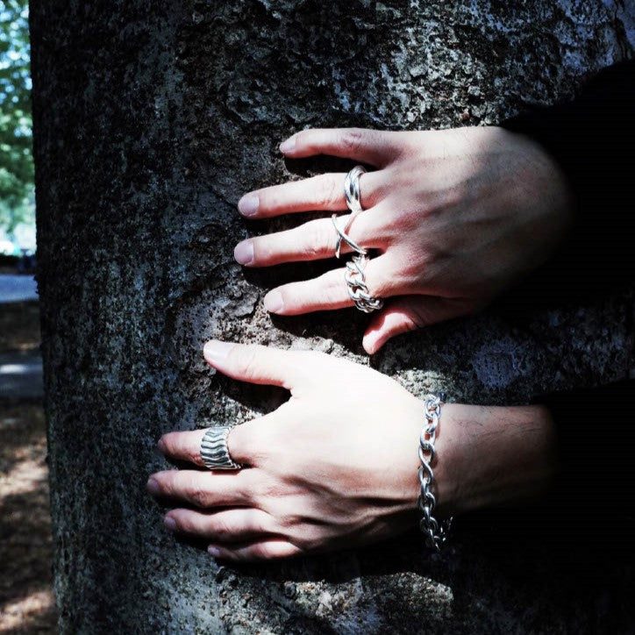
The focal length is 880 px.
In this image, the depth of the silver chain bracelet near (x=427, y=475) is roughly forty-three centimetres.
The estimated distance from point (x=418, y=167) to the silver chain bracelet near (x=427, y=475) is fifteen centimetres.
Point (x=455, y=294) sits forty-five centimetres from the camera.
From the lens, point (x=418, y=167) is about forty-four centimetres away.
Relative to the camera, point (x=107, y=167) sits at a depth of forty-seven centimetres.
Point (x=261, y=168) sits forty-six centimetres from the camera.
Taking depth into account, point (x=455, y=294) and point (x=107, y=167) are twenty centimetres apart.
